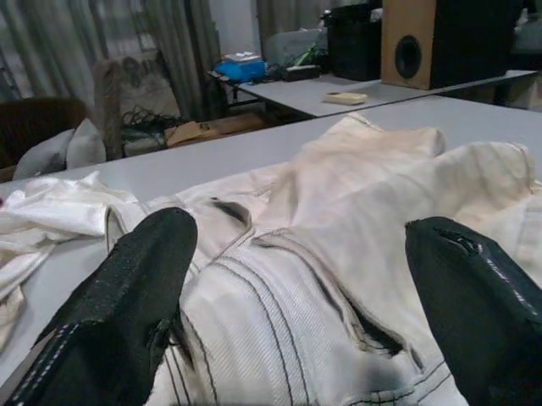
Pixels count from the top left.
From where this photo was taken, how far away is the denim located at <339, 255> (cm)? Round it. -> 20
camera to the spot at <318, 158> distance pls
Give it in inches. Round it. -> 15
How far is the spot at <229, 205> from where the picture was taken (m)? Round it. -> 0.37
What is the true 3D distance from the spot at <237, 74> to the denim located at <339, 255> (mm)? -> 1335
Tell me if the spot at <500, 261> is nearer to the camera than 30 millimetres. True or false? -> False.
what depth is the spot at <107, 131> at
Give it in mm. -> 1226
